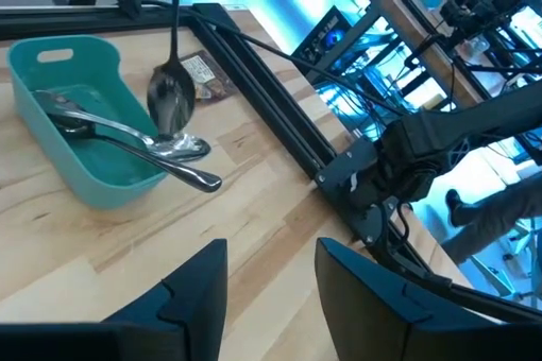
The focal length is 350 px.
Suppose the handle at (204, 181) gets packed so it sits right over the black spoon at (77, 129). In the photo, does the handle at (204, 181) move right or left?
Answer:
left
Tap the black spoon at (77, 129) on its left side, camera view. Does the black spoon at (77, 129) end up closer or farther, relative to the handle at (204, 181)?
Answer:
closer
